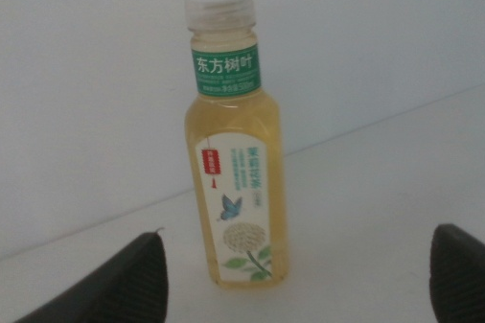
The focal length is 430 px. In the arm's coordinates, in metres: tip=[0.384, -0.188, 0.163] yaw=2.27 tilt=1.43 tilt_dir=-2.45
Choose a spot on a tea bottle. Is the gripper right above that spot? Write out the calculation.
Tea bottle: pixel (236, 146)
Spot straight below the gripper: below the image
Offset right in the image ~ -0.030 m
Offset up in the image ~ 0.140 m
Image right, in the arm's axes = (cos(yaw), sin(yaw)) = (cos(2.27), sin(2.27)) = (-0.644, 0.765)
Image up, in the arm's axes = (-sin(yaw), cos(yaw)) = (-0.765, -0.644)
Move = offset right * image right + offset up * image up = -0.030 * (-0.644, 0.765) + 0.140 * (-0.765, -0.644) = (-0.088, -0.113) m
Target = tip + move = (0.384, -0.188) + (-0.088, -0.113) = (0.296, -0.301) m
Length of the move = sqrt((-0.088)**2 + (-0.113)**2) = 0.143 m
Lined up (within 0.02 m)? 0.143 >= 0.02, so no
